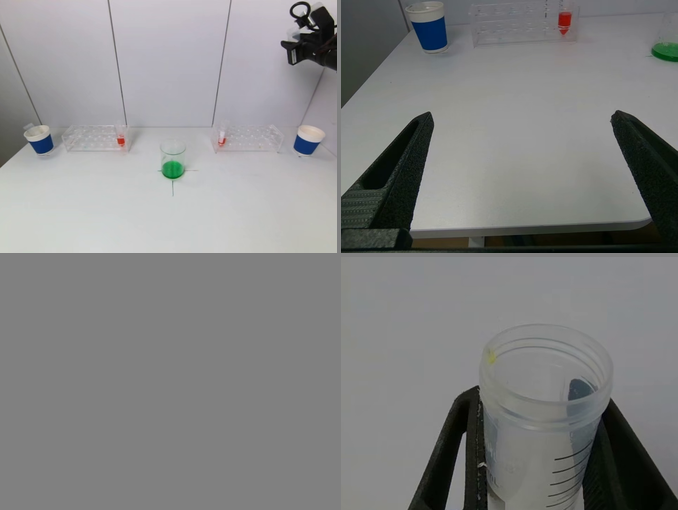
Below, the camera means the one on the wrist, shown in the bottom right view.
Query: Camera-to-point [580, 440] range?
Result: 0.137 meters.
Query: Out of point [393, 329] and the empty tube at [544, 431], which one is the farther away?
Result: Point [393, 329].
Query: What's the straight distance from the empty tube at [544, 431] over to point [559, 440]?
Result: 0.008 meters.
Query: Give me the direct distance from point [393, 329] to point [438, 310].
Result: 0.033 meters.
Query: For this image, determine the depth of point [530, 491].
Result: 0.148 meters.
Query: What's the additional depth of point [438, 310] compared with point [559, 440]?
Result: 0.100 meters.
Query: Would you say point [677, 343] lies more than 0.2 meters from where the camera is? Yes or no?
Result: Yes.
Query: Quick one: depth of point [647, 283]?
Result: 0.223 meters.
